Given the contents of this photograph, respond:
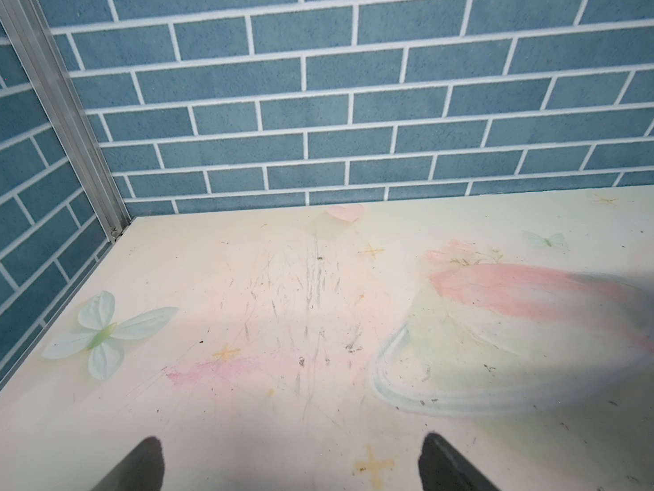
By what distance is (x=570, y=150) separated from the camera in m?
0.49

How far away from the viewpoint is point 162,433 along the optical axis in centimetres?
18.5

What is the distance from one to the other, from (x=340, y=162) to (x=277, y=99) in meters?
0.12

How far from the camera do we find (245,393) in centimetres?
21.1

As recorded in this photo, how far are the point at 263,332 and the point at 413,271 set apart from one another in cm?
17.1

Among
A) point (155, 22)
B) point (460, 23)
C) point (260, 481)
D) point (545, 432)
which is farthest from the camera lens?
point (460, 23)

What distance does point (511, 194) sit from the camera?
0.47m

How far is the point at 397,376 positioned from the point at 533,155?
409mm

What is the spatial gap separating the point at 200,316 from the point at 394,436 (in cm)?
19.4

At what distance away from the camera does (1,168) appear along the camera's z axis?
29.6cm

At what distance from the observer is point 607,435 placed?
200 millimetres

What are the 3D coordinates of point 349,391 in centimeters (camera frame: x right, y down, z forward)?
(1.6, 10.2, 21.7)

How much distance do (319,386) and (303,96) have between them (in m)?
0.34

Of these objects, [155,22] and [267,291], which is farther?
[155,22]

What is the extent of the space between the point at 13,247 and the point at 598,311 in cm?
59.2

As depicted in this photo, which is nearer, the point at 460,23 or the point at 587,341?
the point at 587,341

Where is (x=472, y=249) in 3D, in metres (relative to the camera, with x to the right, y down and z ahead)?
(0.161, 0.007, 0.362)

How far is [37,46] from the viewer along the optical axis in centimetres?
33.6

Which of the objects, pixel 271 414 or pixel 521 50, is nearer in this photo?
pixel 271 414

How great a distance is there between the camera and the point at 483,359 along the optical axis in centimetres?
24.3

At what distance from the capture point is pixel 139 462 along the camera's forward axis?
69 millimetres

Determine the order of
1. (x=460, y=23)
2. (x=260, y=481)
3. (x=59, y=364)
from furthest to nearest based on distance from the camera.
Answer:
(x=460, y=23) > (x=59, y=364) > (x=260, y=481)

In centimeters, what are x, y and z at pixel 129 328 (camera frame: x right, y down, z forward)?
(-19.1, 7.4, 25.9)
